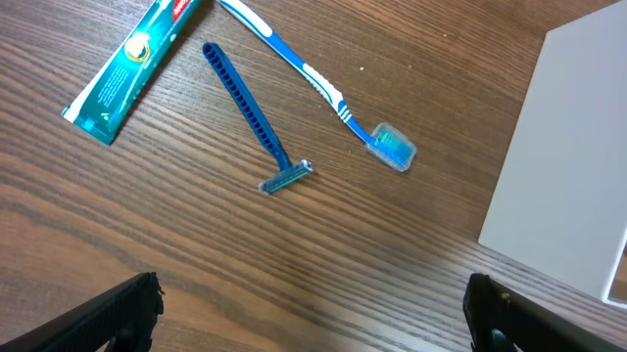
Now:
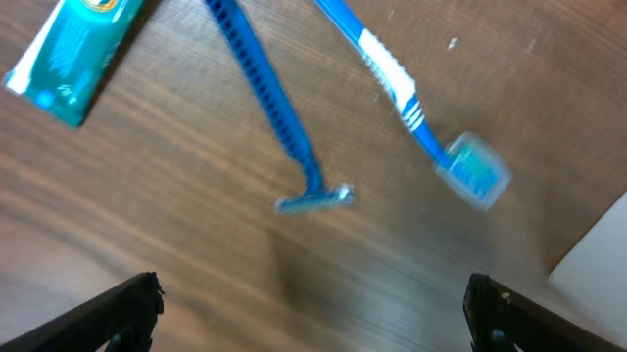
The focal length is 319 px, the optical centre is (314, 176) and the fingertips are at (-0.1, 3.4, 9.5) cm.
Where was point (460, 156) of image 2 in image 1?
[381, 137]
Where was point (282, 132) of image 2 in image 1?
[259, 131]
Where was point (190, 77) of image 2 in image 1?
[192, 104]
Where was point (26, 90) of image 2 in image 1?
[76, 119]
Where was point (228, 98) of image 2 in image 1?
[219, 116]
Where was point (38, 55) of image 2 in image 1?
[90, 93]
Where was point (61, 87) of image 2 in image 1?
[101, 115]
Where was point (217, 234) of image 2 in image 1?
[216, 218]
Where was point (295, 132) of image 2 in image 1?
[268, 131]
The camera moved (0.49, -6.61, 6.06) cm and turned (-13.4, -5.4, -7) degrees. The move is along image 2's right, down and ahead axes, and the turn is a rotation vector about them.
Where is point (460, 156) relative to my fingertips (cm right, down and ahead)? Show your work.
Match in image 1: (381, 137)
Lens distortion: small
With the camera's turn undone = (381, 137) rotated by (13.4, 5.4, 7) degrees = (427, 67)
Shift in y = 67 - 156 = -89 px
Pixels from centre = 67 - 176 = -109 px
Depth = (focal length · move down - pixels from centre · move ahead) / shift = (319 · (-6.61) - (-109) · 6.06) / (-89) = (-2108.59 - (-660.54)) / (-89) = -1448.05 / (-89) = 16.3 cm
Right of the camera = (x - centre x) · depth / focal length = (460 - 314) · 16.3 / 319 = 7.5 cm
Down from the camera = (y - centre y) · depth / focal length = (156 - 176) · 16.3 / 319 = -1.0 cm
From the fingertips = (right, down, depth) - fingertips = (7.5, -1.0, 16.3) - (-0.1, 3.4, 9.5) = (7.6, -4.4, 6.8) cm
Between the fingers? no
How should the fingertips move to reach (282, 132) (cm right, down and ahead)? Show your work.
Match in image 1: (259, 131)
Lens distortion: small
With the camera's turn undone = (259, 131) rotated by (13.4, 5.4, 7) degrees = (298, 47)
Shift in y = 47 - 132 = -85 px
Pixels from centre = 47 - 176 = -129 px
Depth = (focal length · move down - pixels from centre · move ahead) / shift = (319 · (-6.61) - (-129) · 6.06) / (-85) = (-2108.59 - (-781.74)) / (-85) = -1326.85 / (-85) = 15.6 cm
Right of the camera = (x - centre x) · depth / focal length = (282 - 314) · 15.6 / 319 = -1.6 cm
Down from the camera = (y - centre y) · depth / focal length = (132 - 176) · 15.6 / 319 = -2.2 cm
From the fingertips = (right, down, depth) - fingertips = (-1.6, -2.2, 15.6) - (-0.1, 3.4, 9.5) = (-1.5, -5.6, 6.1) cm
Between the fingers? no
